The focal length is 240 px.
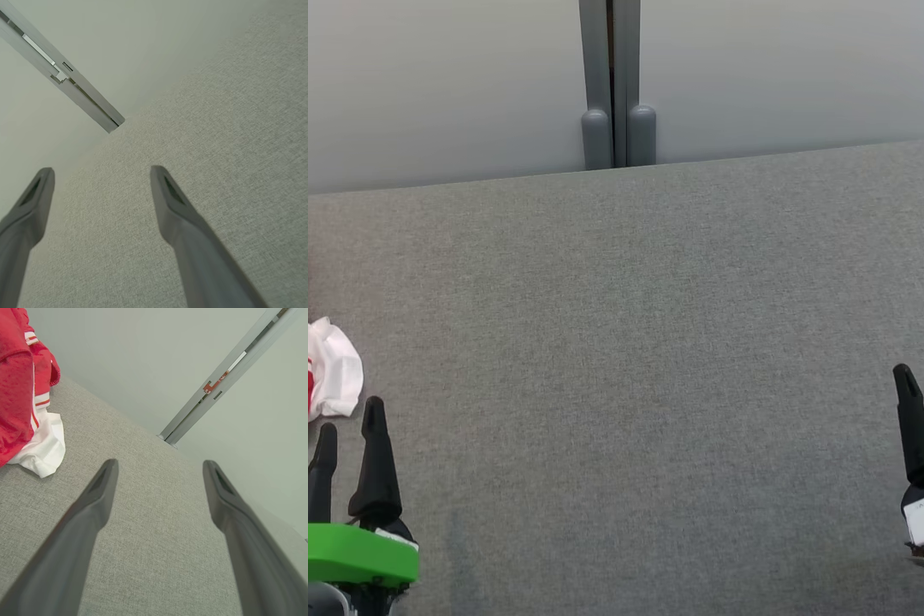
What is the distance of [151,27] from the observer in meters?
0.65

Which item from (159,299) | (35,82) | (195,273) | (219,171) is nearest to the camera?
(195,273)

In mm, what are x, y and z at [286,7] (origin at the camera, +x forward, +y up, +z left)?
(359, 194, -172)

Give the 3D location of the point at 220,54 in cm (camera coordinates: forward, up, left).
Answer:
(39.1, 15.0, -9.7)

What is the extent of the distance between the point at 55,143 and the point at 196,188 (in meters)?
0.65

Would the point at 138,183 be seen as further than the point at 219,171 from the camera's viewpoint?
Yes

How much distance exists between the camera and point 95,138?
0.79 m

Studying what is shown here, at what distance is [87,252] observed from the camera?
0.905ft

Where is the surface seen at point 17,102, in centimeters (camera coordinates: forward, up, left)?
(66.5, 16.2, 41.7)

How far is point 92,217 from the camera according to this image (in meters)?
0.31

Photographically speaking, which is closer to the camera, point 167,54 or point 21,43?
point 21,43

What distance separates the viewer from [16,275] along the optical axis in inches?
2.43

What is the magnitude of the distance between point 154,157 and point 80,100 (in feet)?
1.61

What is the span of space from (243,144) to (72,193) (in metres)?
0.28

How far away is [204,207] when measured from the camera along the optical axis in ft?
0.75

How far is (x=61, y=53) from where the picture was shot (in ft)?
2.06

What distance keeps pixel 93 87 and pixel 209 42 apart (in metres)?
0.34

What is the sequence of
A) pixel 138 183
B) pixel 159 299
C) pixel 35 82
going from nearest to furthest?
pixel 159 299 → pixel 138 183 → pixel 35 82

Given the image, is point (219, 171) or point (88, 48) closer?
point (219, 171)

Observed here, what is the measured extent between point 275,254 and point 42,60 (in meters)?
0.68

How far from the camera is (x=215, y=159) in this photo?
10.05 inches

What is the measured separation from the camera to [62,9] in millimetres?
569
